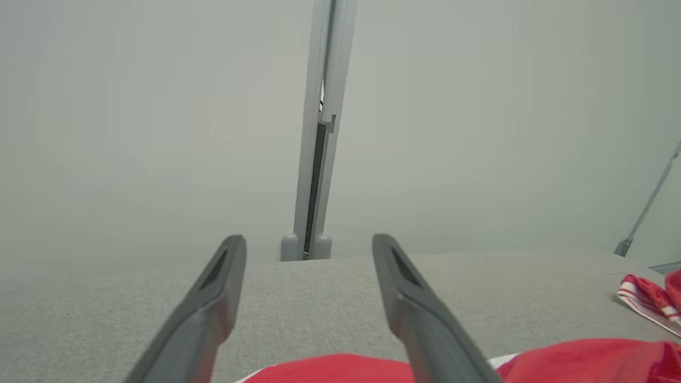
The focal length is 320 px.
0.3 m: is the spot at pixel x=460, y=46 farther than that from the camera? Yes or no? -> Yes.
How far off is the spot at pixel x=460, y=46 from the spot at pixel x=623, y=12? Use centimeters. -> 40.9 cm.
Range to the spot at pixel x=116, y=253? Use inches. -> 24.0 in.
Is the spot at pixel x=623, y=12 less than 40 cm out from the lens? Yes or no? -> No.
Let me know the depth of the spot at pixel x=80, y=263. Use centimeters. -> 59.3 cm.
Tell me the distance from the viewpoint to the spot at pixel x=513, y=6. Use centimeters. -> 67.5 cm.
